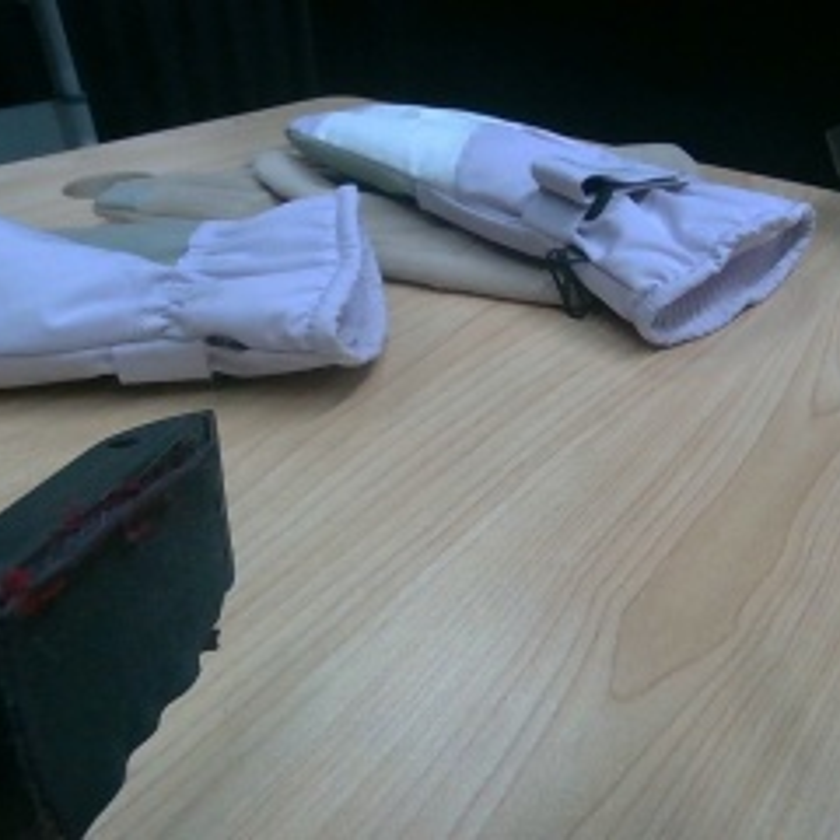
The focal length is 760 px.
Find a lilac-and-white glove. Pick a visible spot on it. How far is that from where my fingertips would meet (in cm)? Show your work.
Where the fingertips would meet: pixel (583, 471), depth ≈ 11.4 cm
Lilac-and-white glove: pixel (680, 246), depth ≈ 27.8 cm
Ahead = object depth − fingertip depth = 27.8 − 11.4 = 16.4 cm
Right of the fingertips ≈ 5.0 cm
Down from the fingertips ≈ -7.1 cm
Total distance = √(ahead² + right² + down²) = √(16.4² + 5.0² + (-7.1)²) = 18.6 cm
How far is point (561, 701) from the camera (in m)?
0.152
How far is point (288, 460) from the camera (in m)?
0.215
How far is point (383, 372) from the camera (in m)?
0.257
